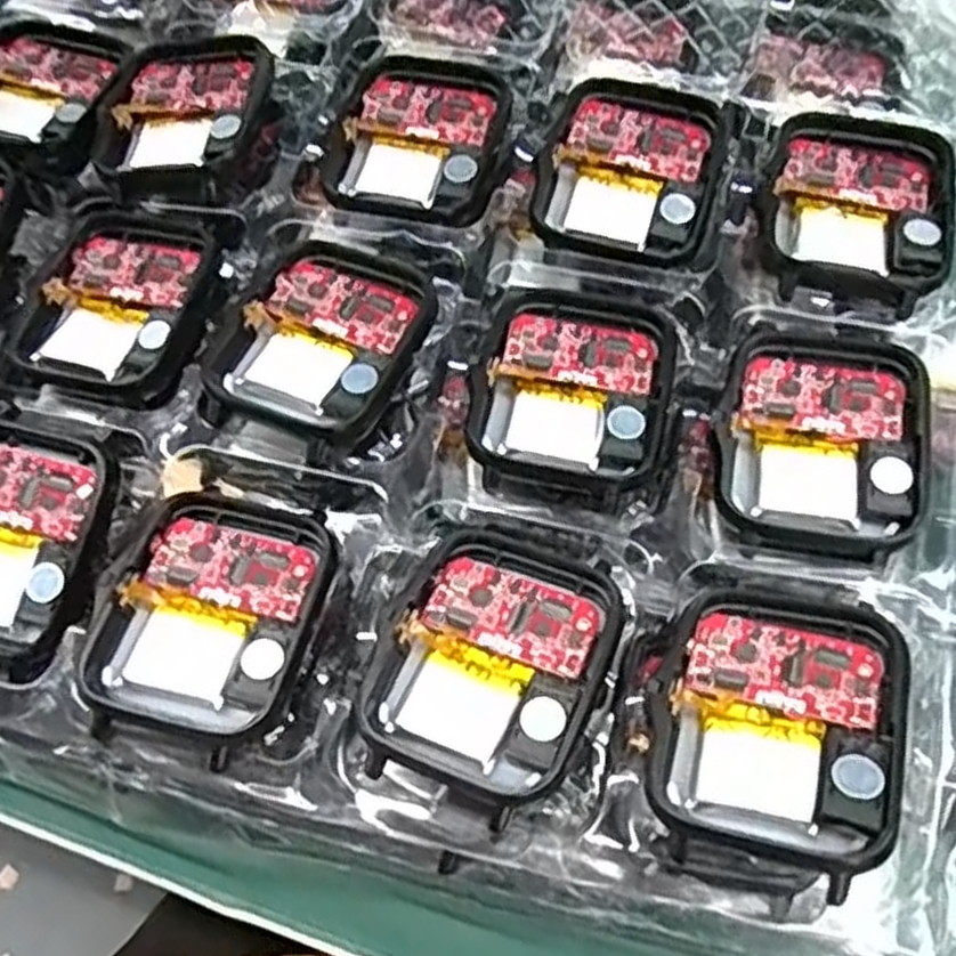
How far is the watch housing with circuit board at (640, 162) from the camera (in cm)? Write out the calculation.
Edge pixels: (538, 157), (714, 194)
Physical span ≈ 4.0 cm
Span in pixels = √((714 - 538)² + (194 - 157)²) = 180 px
Focal length ≈ 910 px
Depth = focal length · physical span / span in pixels = 910 · 4.0 / 180 = 20.2 cm
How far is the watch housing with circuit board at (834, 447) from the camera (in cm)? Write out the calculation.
Edge pixels: (820, 336), (820, 557)
Physical span ≈ 4.2 cm
Span in pixels = 557 - 336 = 221 px
Depth = focal length · physical span / span in pixels = 910 · 4.2 / 221 = 17.3 cm
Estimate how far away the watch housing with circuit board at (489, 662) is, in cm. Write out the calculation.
Edge pixels: (547, 541), (443, 782)
Physical span ≈ 4.5 cm
Span in pixels = √((547 - 443)² + (782 - 541)²) = 262 px
Depth = focal length · physical span / span in pixels = 910 · 4.5 / 262 = 15.6 cm
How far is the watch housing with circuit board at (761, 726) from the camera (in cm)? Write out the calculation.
Edge pixels: (828, 602), (830, 904)
Physical span ≈ 4.9 cm
Span in pixels = √((830 - 828)² + (904 - 602)²) = 302 px
Depth = focal length · physical span / span in pixels = 910 · 4.9 / 302 = 14.8 cm
